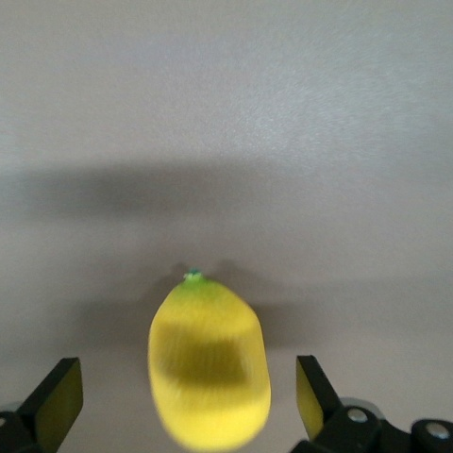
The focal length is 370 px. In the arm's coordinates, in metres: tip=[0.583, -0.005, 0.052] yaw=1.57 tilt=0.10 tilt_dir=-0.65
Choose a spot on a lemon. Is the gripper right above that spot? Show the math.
Lemon: pixel (208, 367)
Spot straight below the gripper: (189, 360)
Gap right in the image ≈ 0.008 m
Gap up in the image ≈ -0.003 m
Image right, in the arm's axes = (cos(yaw), sin(yaw)) = (cos(1.57), sin(1.57)) = (0.001, 1.000)
Image up, in the arm's axes = (-sin(yaw), cos(yaw)) = (-1.000, 0.001)
Move = gap right * image right + gap up * image up = 0.008 * (0.001, 1.000) + (-0.003) * (-1.000, 0.001) = (0.003, 0.008) m
Goal = tip + move = (0.583, -0.005) + (0.003, 0.008) = (0.586, 0.003) m
Distance to move = sqrt(0.003^2 + 0.008^2) = 0.009 m
Lined up (within 0.02 m)? 0.009 < 0.02, so yes
